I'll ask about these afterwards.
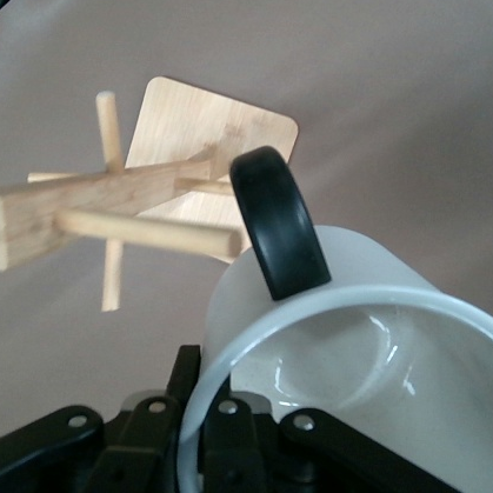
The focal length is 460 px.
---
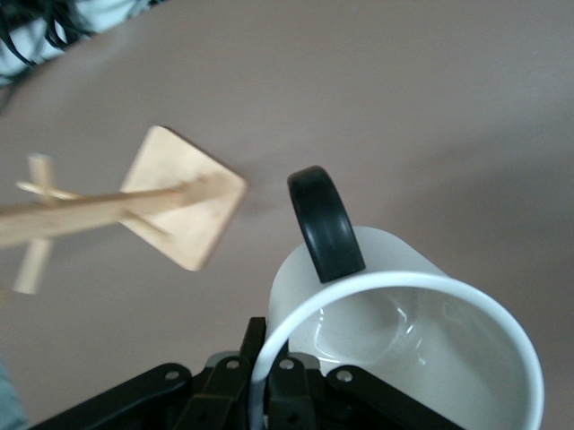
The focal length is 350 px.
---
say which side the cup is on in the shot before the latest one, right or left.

Right

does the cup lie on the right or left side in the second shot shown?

Right

